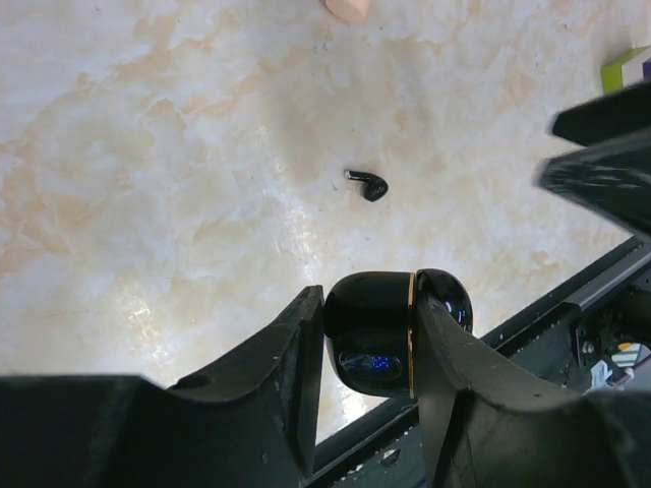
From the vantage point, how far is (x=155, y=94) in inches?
9.38

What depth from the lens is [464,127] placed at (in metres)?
0.342

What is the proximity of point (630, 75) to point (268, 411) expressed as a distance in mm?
480

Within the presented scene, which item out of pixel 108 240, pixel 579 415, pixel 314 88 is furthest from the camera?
pixel 314 88

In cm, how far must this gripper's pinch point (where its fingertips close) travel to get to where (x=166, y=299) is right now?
15.2

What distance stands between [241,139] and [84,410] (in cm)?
24.2

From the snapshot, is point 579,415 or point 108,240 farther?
point 108,240

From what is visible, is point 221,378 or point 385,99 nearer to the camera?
point 221,378

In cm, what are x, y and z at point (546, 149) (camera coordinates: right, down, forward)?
(20.8, -8.8, 39.3)

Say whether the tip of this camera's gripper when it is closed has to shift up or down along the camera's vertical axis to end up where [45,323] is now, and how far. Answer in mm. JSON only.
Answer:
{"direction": "down", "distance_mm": 21}

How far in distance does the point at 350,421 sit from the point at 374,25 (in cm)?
28.6

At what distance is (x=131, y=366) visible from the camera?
0.843 ft

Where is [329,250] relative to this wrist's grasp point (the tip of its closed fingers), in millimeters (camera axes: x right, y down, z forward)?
(-11, -15, 154)

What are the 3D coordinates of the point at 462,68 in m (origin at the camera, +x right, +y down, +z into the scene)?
(0.106, -0.136, 0.331)

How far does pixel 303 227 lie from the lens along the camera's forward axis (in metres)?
0.291

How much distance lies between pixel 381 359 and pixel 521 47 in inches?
13.28

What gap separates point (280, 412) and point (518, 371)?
0.152 feet

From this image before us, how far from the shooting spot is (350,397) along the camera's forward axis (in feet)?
1.095

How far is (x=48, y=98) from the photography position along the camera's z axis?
0.717ft

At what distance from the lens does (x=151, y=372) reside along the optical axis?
0.859ft

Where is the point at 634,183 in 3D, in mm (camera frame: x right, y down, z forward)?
(125, -25, 166)

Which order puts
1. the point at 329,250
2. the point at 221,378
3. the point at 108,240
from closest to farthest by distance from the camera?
1. the point at 221,378
2. the point at 108,240
3. the point at 329,250

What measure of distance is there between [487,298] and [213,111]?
28.0 centimetres

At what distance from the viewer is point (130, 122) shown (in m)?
0.236

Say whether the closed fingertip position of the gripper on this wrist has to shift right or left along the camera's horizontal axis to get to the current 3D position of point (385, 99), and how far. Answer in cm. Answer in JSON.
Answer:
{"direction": "right", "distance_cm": 2.8}

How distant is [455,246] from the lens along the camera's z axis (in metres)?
0.358

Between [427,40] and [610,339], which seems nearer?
[427,40]
